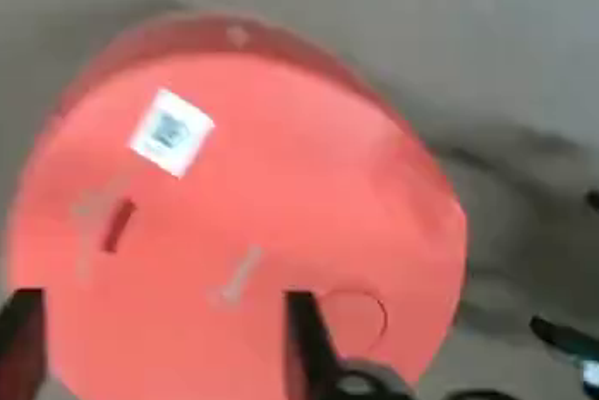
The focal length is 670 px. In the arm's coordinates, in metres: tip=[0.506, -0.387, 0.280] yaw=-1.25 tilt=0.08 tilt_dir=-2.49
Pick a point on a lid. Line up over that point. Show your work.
Lid: pixel (217, 215)
Where the gripper would land: (177, 183)
Error right in the picture ≈ 0.015 m
Error up in the picture ≈ -0.013 m
Picture right, in the arm's axes = (cos(yaw), sin(yaw)) = (cos(-1.25), sin(-1.25)) = (0.315, -0.949)
Picture up, in the arm's axes = (-sin(yaw), cos(yaw)) = (0.949, 0.315)
Move = error right * picture right + error up * picture up = 0.015 * (0.315, -0.949) + (-0.013) * (0.949, 0.315) = (-0.008, -0.018) m
New position = tip + move = (0.506, -0.387) + (-0.008, -0.018) = (0.498, -0.405) m
Distance to move = sqrt((-0.008)^2 + (-0.018)^2) = 0.01970 m
Lined up already (within 0.02 m)? 0.01970 < 0.02, so yes
